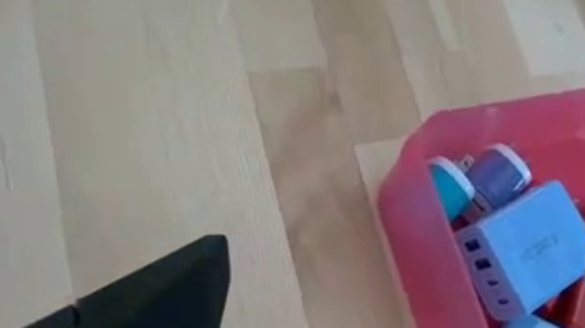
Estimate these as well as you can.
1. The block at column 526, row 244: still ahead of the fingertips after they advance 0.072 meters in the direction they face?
Yep
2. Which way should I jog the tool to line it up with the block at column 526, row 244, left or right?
Right
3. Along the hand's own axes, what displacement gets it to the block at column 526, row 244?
0.062 meters to the right, 0.064 meters down and 0.123 meters forward
